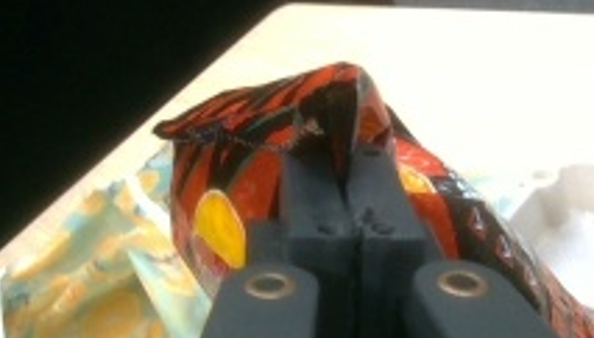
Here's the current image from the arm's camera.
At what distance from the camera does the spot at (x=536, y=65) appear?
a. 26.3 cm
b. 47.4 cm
b
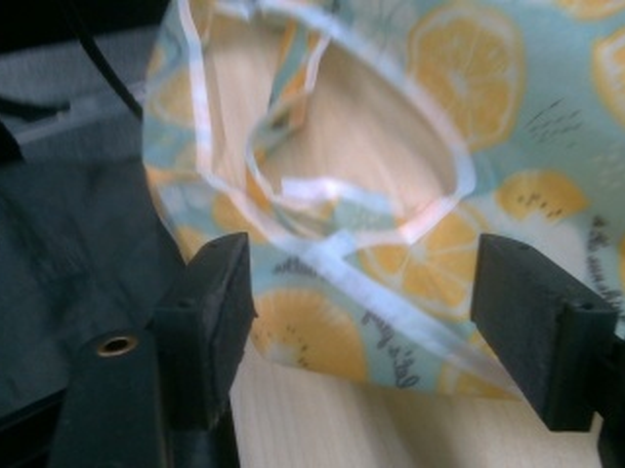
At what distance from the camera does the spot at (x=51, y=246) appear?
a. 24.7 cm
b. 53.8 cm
a
